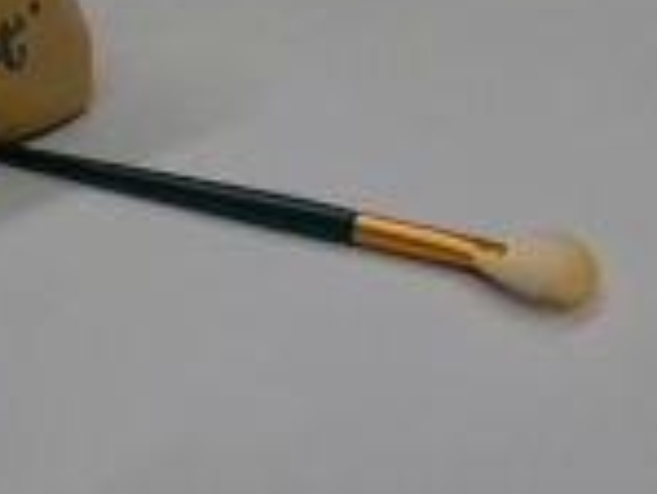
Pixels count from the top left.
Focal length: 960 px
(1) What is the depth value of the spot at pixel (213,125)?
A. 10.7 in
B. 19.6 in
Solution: A
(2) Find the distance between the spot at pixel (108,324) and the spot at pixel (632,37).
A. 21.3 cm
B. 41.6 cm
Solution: A
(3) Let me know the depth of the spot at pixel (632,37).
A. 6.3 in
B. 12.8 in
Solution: B
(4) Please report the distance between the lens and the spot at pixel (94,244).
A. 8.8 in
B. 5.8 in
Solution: A
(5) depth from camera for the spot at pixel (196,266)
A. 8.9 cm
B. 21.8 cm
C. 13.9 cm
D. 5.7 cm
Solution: B
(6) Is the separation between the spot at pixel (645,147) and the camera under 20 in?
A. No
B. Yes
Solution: B
